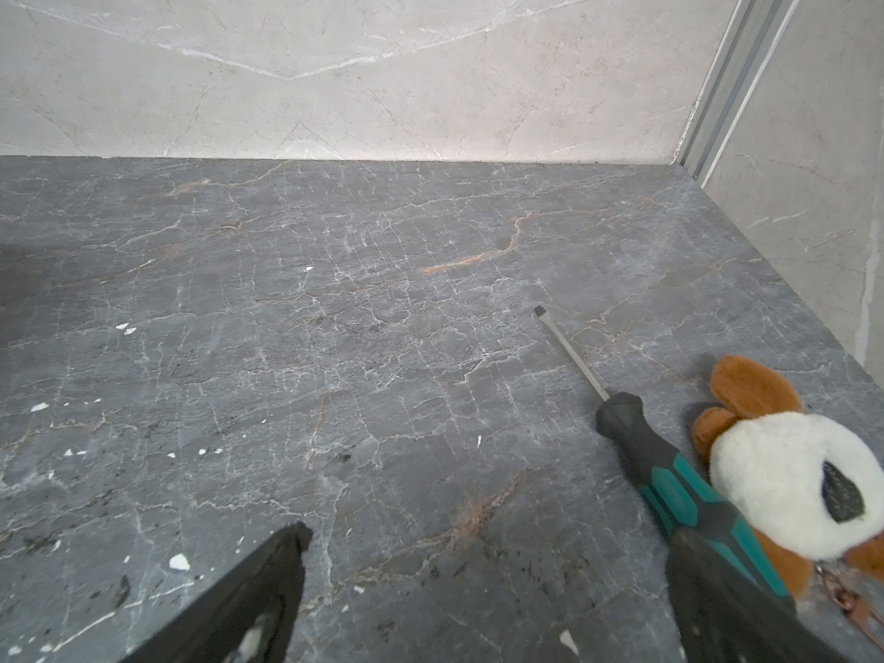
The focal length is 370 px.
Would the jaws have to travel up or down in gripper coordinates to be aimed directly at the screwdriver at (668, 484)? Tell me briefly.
It's down.
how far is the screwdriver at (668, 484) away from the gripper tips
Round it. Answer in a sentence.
Measured at the fingertips, my distance to the screwdriver at (668, 484) is 11 cm.
